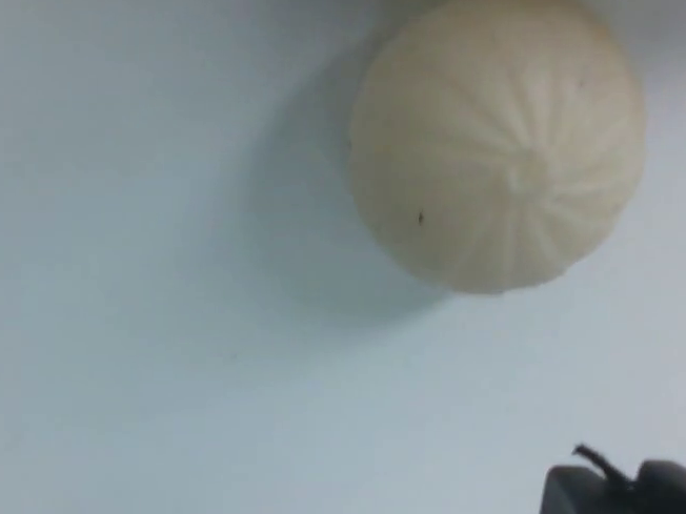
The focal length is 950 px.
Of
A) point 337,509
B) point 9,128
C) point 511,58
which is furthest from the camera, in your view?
point 337,509

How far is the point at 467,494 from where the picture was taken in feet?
0.692

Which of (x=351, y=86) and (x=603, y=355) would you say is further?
(x=603, y=355)

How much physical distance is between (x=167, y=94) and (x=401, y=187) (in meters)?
0.052

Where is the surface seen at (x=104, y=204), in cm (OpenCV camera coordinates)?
(-4.7, -1.1, 18.6)

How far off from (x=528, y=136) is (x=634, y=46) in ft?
0.165

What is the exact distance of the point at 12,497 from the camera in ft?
0.644

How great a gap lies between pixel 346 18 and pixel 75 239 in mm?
68

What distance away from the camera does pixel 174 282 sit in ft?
0.627

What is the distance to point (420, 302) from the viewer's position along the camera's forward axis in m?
0.200

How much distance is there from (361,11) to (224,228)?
50mm

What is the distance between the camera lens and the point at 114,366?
7.60 inches

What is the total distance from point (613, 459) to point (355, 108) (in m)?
0.100

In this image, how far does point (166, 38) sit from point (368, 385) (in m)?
0.082

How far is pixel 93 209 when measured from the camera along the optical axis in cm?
18.6

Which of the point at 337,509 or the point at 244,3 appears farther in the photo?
the point at 337,509

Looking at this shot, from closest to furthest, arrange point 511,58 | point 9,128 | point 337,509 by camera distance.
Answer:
point 511,58 < point 9,128 < point 337,509

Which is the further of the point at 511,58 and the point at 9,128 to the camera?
the point at 9,128

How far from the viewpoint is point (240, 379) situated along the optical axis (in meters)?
0.198

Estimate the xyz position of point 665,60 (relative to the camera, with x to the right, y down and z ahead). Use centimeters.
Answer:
(6.3, -3.8, 19.6)

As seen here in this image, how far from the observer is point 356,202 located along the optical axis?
17.2 centimetres

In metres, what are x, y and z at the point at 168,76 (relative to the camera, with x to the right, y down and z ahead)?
(-0.034, -0.035, 0.182)

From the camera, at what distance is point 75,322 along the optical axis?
0.623 feet
